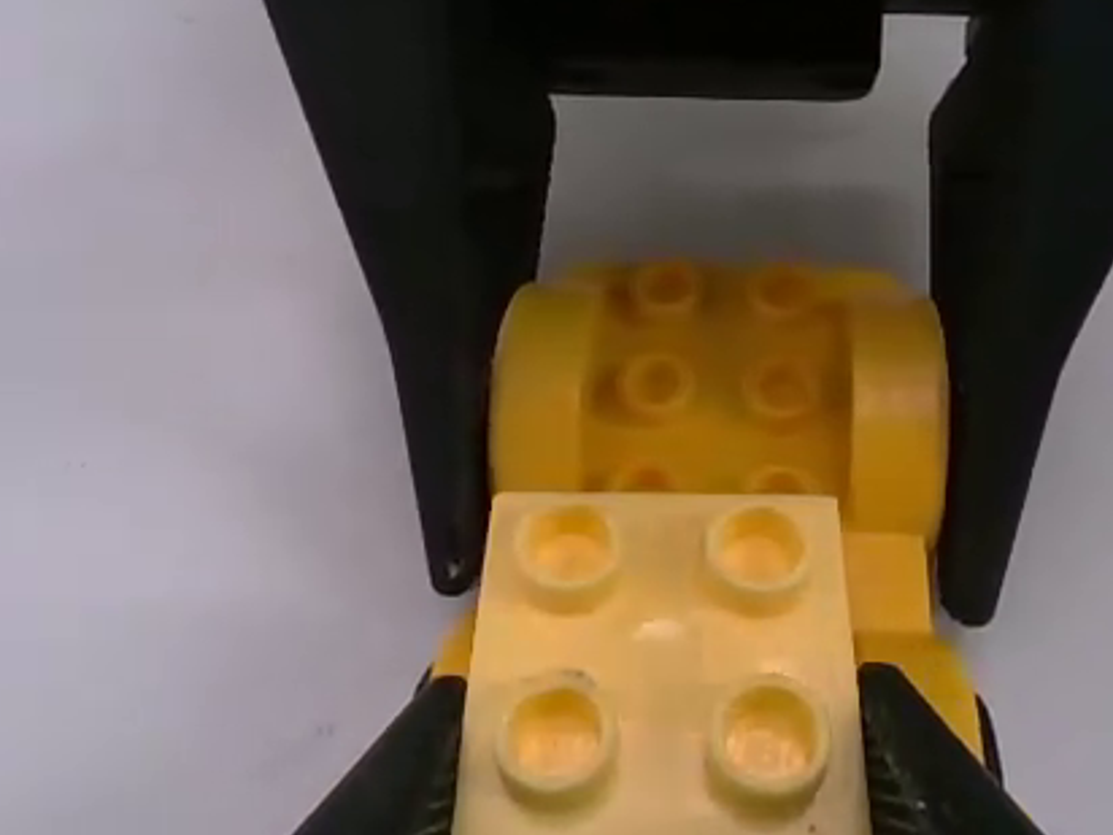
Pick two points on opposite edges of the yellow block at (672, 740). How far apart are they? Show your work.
Physical size ≈ 3.1 cm
Edges: (466, 740), (860, 740)
Size in pixels = 860 - 466 = 394 px
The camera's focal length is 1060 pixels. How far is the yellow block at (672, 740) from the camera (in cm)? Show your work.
Distance from the camera = focal length * physical size / size in pixels = 1060 * 3.1 / 394 = 8.3 cm
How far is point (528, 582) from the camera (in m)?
0.091
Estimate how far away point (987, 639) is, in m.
0.139
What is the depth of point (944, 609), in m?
0.141
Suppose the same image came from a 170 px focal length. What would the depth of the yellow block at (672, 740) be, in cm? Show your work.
Distance from the camera = focal length * physical size / size in pixels = 170 * 3.1 / 394 = 1.3 cm
